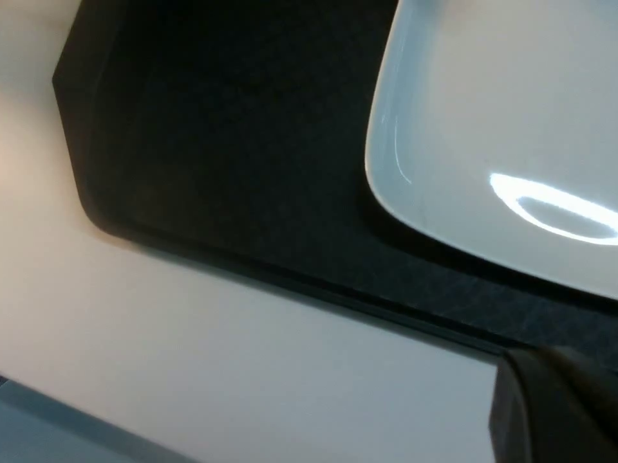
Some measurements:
- Tell me how far into the scene the tray near <234, 161> sits, measured from the camera. [inches] Reply in plain English.
- I'd estimate 12.8 in.
- How far away from the viewer does the point at <37, 405> sit in inches? Reply in plain English.
- Approximately 13.8 in.
- Let me know the depth of the plate near <543, 128>. [inches] Reply in plain English.
- 12.4 in.
